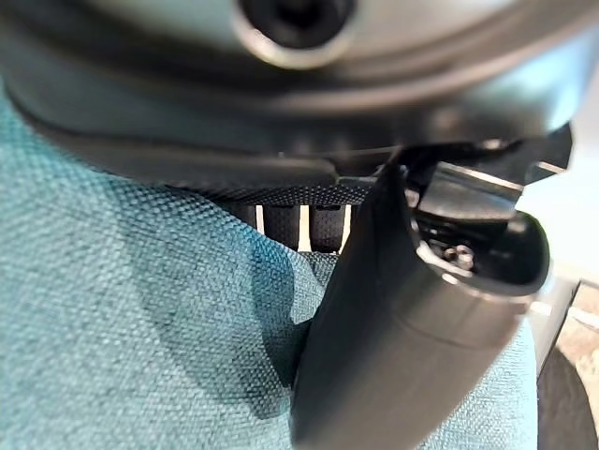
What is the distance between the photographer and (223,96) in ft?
0.173

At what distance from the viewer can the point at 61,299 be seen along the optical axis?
0.070 metres

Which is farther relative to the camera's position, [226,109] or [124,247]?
[124,247]

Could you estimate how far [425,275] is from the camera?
0.211 ft

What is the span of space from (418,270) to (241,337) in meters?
0.054

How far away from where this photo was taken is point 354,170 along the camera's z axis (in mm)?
68

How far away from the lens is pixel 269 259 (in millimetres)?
88

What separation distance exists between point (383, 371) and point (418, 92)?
7.1 cm

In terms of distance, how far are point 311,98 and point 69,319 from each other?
77 mm

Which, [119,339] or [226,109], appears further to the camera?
[119,339]

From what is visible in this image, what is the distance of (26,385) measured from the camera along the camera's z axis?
0.208 feet

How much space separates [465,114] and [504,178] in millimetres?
24

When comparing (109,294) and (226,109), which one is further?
(109,294)

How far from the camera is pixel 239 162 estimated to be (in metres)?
0.067

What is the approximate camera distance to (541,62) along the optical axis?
48 millimetres

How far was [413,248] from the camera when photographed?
6.3cm

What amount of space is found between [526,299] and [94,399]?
0.108 metres

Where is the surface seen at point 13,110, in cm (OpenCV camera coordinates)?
(-6.9, -2.9, 6.4)

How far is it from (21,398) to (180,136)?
69 mm

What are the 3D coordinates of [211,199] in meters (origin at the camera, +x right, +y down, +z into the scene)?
(-0.030, -0.011, 0.084)

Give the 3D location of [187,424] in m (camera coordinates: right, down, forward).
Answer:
(-0.036, 0.054, 0.082)
